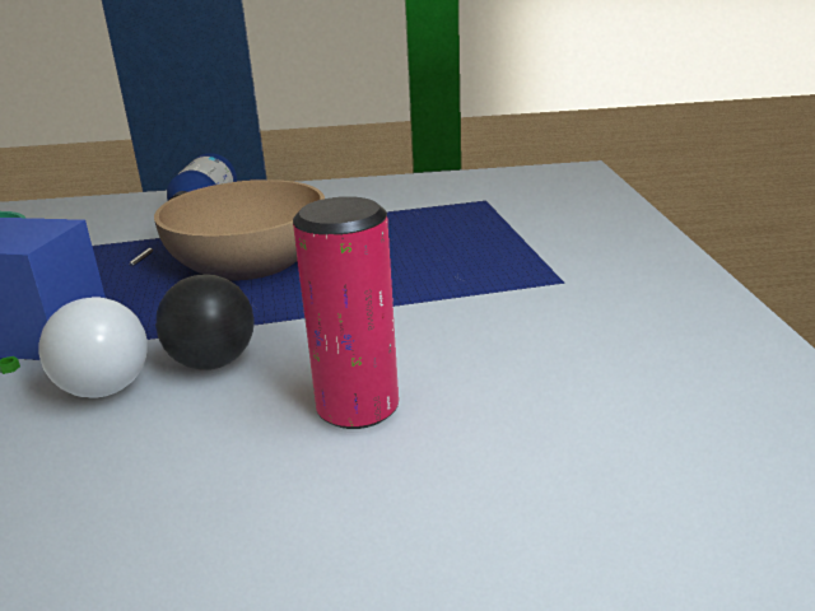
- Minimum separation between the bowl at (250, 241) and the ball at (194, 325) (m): 0.078 m
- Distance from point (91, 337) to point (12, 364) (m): 0.114 m
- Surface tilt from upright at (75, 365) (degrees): 9 deg
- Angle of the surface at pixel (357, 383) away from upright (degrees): 0 deg
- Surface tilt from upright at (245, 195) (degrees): 9 deg
